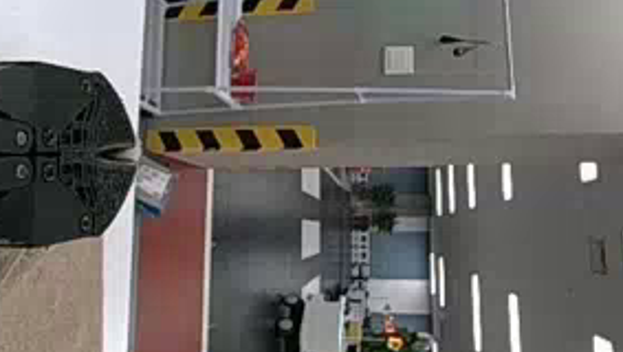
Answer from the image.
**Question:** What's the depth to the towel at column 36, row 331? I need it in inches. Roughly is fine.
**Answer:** The towel at column 36, row 331 sits about 15 inches away.

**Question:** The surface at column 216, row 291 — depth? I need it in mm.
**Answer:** About 3244 millimeters.

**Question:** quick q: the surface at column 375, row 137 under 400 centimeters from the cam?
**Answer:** yes

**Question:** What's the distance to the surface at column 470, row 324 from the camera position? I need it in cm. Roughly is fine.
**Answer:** Looks like 877 centimeters.

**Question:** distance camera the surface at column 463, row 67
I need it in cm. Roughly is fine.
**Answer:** 200 centimeters from the camera.

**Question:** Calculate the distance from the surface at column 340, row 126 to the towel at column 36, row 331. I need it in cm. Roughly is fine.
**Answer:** About 175 centimeters, straight-line.

